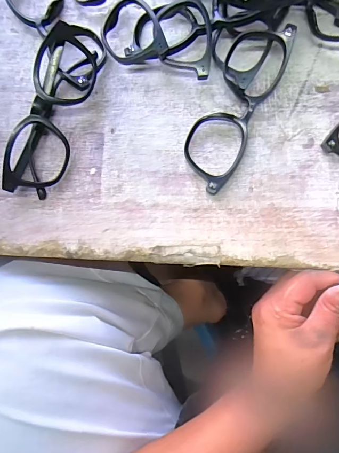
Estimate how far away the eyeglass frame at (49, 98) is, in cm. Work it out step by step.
Endpoints: (73, 24), (13, 192)
Real size ≈ 14.6 cm
Apparent size = √((73 − 13)² + (192 − 24)²) = 178 px
Focal length ≈ 350 px
Depth = focal length × real size ÷ apparent size = 350 × 14.6 ÷ 178 = 28.7 cm
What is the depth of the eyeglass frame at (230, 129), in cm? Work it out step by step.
Endpoints: (292, 23), (207, 193)
Real size ≈ 15.3 cm
Apparent size = √((292 − 207)² + (193 − 23)²) = 190 px
Depth = focal length × real size ÷ apparent size = 350 × 15.3 ÷ 190 = 28.2 cm
